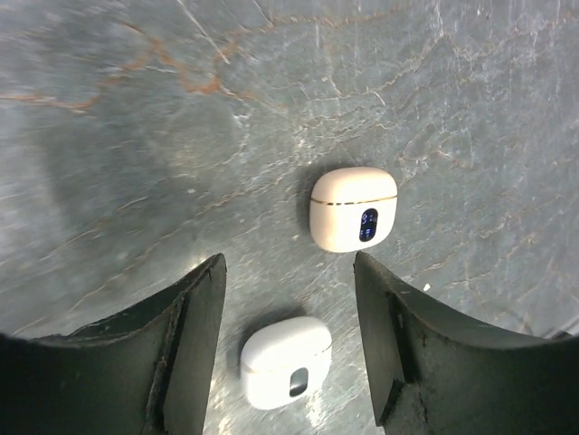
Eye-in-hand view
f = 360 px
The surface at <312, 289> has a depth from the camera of 20.9 cm.
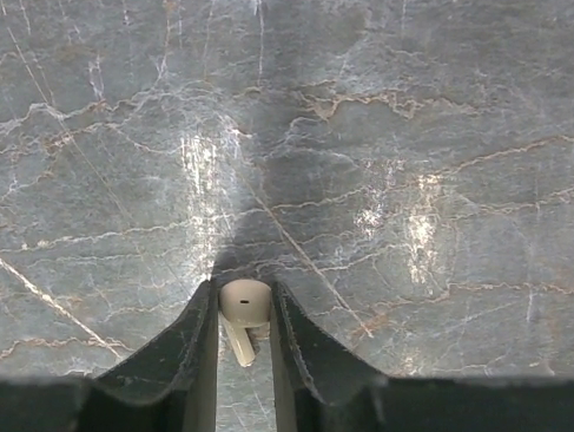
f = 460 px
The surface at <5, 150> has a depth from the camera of 14.7 cm.
